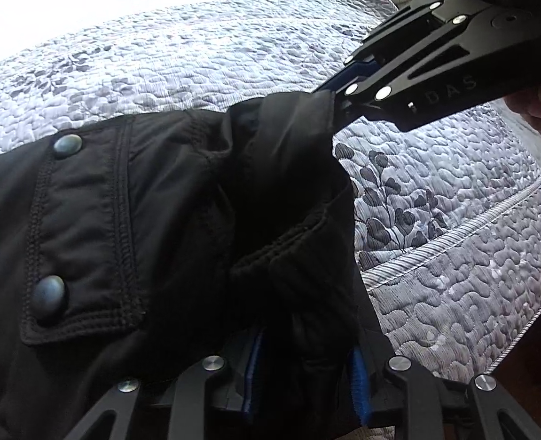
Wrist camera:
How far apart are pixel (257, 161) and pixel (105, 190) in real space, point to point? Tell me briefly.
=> I'd say 2.5 in.
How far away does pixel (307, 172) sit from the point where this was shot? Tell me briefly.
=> 4.6 in.
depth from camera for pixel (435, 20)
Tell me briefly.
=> Depth: 4.0 in.
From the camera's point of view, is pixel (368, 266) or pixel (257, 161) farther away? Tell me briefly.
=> Pixel (368, 266), by depth.
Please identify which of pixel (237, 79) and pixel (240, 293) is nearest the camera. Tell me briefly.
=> pixel (240, 293)
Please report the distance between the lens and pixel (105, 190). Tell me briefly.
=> Roughly 3.9 in.
